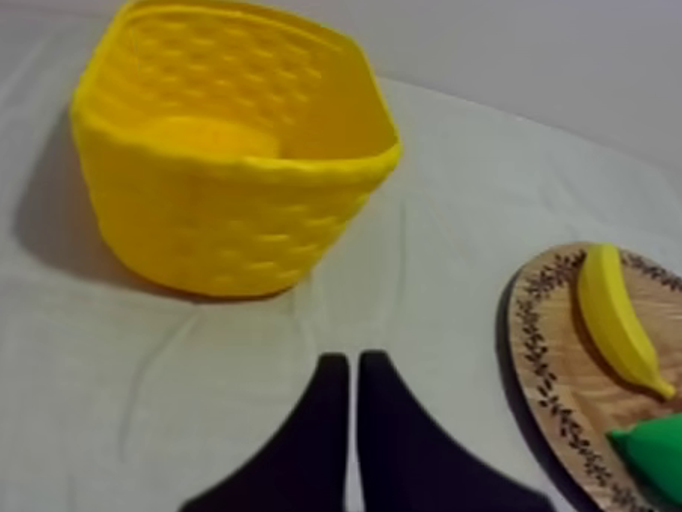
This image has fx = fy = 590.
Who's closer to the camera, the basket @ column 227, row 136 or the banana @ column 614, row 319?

The banana is closest.

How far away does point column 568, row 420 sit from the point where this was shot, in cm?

I'd say 36.1 cm.

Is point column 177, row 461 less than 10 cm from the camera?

No

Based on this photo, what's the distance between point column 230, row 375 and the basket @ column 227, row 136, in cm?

Somewhere around 23.8 cm.

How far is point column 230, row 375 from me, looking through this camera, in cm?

Depth: 33.2 cm.

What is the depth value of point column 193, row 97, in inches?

18.8 in, roughly.

